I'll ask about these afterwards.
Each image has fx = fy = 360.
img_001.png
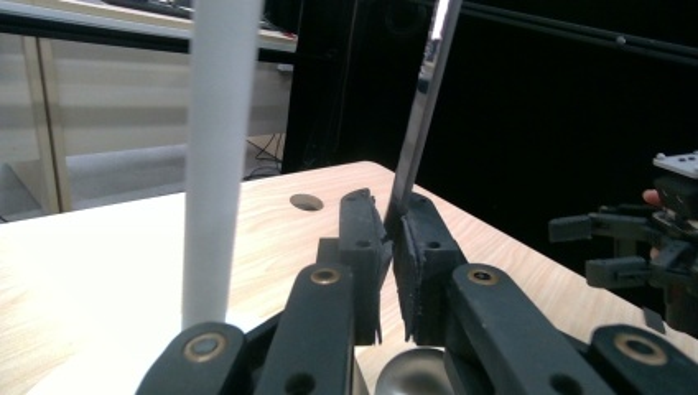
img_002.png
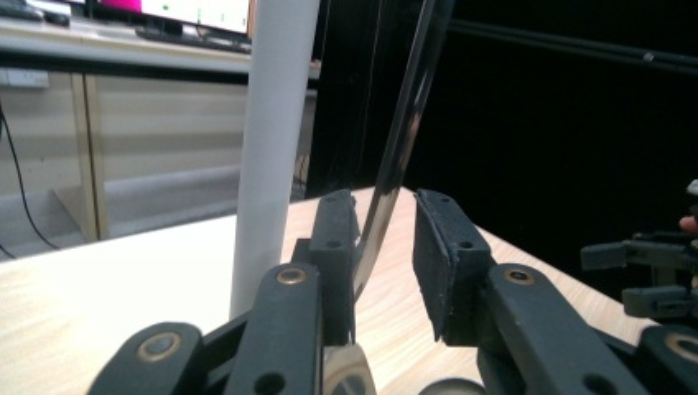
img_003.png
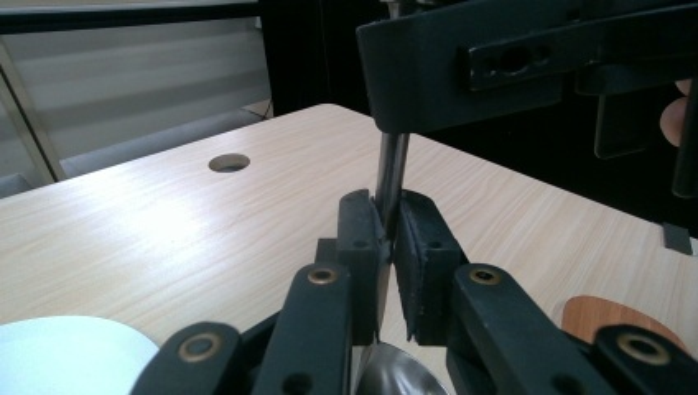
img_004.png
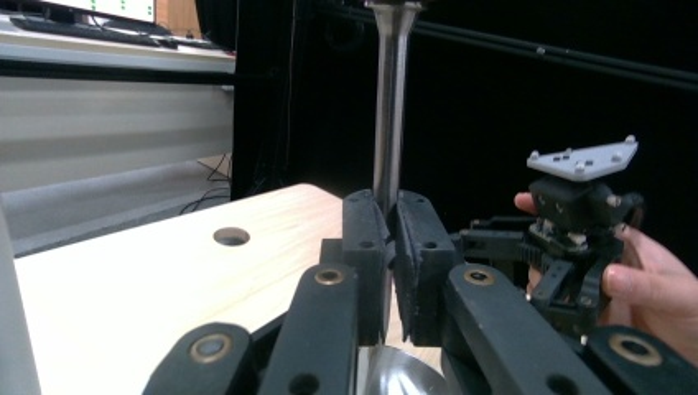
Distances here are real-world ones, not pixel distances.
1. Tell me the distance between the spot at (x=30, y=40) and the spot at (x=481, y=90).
About 134.0cm.
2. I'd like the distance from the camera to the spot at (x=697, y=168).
About 88.0cm.
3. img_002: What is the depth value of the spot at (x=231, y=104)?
About 150.5cm.
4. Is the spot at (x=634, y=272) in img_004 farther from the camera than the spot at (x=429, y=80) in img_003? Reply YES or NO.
YES.
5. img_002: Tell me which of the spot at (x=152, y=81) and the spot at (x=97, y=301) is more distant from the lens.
The spot at (x=152, y=81).
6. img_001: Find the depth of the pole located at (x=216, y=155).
About 11.4cm.
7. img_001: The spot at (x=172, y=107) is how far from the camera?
About 139.5cm.
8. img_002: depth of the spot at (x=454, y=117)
About 131.3cm.
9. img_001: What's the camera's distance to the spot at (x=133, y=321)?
About 27.2cm.
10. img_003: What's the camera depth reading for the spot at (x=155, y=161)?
About 42.7cm.
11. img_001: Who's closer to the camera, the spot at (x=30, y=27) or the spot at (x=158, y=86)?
The spot at (x=30, y=27).
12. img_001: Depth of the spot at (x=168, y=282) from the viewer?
About 31.4cm.
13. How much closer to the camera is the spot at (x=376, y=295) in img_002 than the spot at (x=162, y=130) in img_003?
103.3cm.
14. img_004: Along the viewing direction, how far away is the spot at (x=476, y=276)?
About 7.3cm.
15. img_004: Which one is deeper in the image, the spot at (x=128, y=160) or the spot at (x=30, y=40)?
The spot at (x=128, y=160).
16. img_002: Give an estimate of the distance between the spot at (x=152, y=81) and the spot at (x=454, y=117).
About 109.0cm.
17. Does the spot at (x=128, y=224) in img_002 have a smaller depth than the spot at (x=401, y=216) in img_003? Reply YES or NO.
NO.
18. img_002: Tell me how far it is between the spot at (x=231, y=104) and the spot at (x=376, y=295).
About 132.4cm.
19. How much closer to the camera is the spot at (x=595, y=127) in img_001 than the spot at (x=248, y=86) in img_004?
26.7cm.
